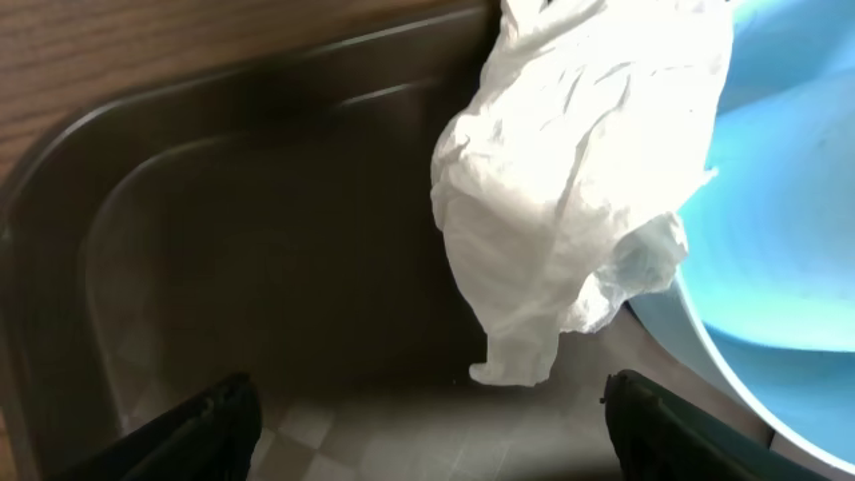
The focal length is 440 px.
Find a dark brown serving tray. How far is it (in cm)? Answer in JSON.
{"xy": [221, 247], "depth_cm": 12.5}
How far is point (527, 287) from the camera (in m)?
0.09
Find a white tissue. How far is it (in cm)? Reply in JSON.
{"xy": [571, 152], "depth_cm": 8.9}
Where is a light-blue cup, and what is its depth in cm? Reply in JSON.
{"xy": [752, 318], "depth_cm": 11.3}
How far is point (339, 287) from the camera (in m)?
0.13
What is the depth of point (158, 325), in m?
0.12
